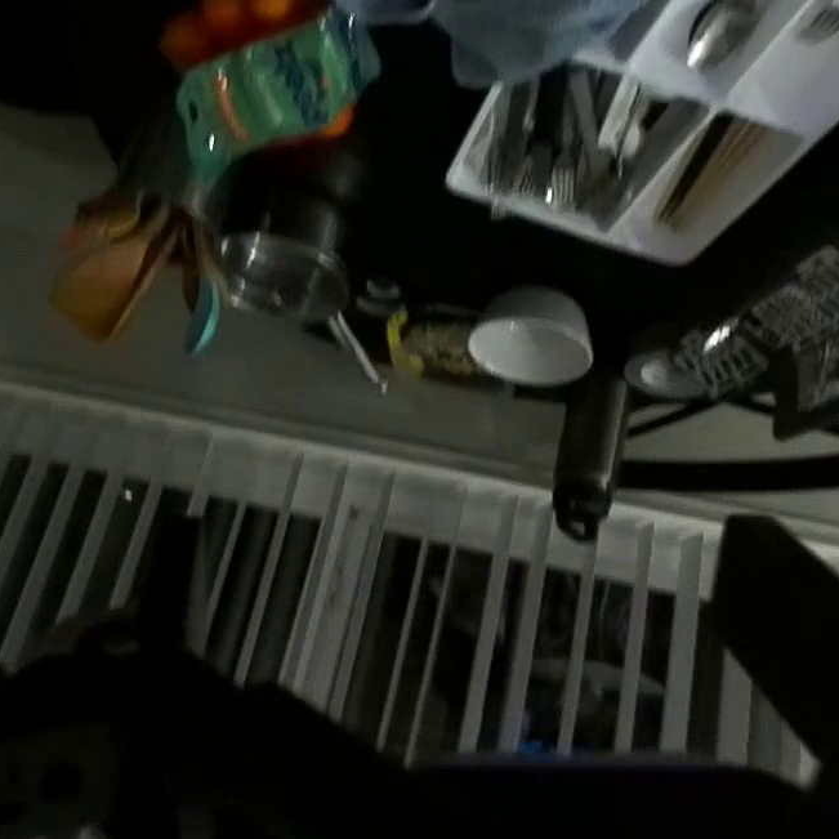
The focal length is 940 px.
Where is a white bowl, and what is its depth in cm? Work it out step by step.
Location: (527, 343)
Opposite edges: (471, 337), (588, 337)
Size in the image = 588 − 471 = 117 px
Actual size ≈ 13.6 cm
Depth = focal length × actual size / size in the image = 940 × 13.6 / 117 = 109.3 cm
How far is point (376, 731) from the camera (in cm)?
158.4
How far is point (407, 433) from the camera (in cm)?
177.2
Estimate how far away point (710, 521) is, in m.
1.608
